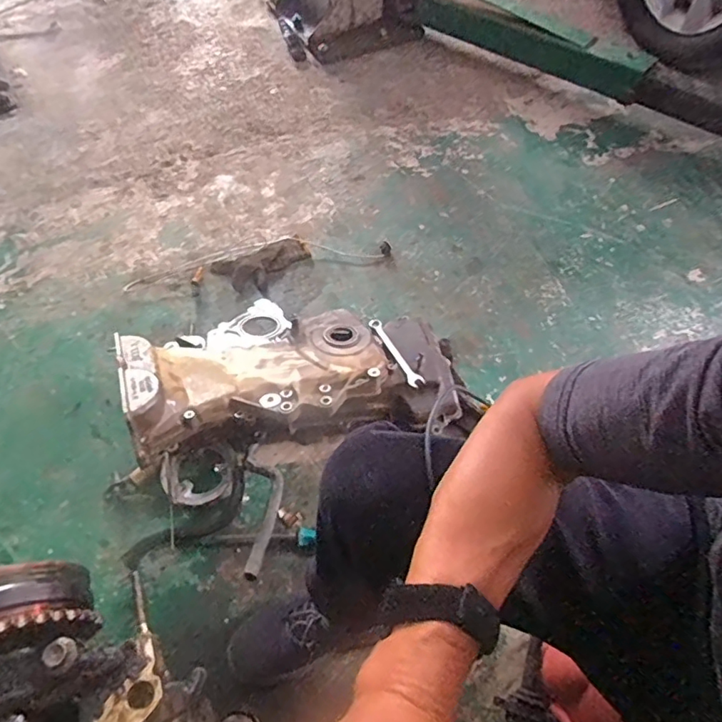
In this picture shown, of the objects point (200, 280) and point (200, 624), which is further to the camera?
point (200, 280)

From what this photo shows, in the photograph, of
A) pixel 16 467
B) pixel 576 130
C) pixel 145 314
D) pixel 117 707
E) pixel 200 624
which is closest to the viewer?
pixel 117 707

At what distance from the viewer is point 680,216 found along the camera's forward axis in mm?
1145

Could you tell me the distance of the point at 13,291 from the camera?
1.033m

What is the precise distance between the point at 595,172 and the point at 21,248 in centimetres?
124.5

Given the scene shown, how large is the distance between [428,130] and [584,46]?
1.303 feet

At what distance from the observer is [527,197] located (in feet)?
3.907

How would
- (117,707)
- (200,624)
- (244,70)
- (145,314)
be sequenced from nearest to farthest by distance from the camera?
(117,707)
(200,624)
(145,314)
(244,70)

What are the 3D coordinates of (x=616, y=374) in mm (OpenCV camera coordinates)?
(148, 8, 309)

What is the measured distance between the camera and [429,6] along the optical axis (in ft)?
4.625

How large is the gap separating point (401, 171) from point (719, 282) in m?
0.701

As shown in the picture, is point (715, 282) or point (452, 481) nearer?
point (452, 481)

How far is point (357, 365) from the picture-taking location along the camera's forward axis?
0.809 m

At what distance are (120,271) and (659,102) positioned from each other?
126.6 cm

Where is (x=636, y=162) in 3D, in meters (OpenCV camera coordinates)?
(0.640, -0.462, 1.242)

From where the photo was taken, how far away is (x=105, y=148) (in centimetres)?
126.7

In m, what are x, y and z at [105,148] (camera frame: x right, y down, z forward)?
(-0.606, -0.505, 1.265)

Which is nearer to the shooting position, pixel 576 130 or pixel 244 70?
pixel 576 130

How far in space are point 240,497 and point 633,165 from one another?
1127mm

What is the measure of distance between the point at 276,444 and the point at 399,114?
90.9 centimetres

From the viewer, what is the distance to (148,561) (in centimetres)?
77.4

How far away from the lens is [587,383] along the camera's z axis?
0.329 meters

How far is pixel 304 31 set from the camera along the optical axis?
154.0cm
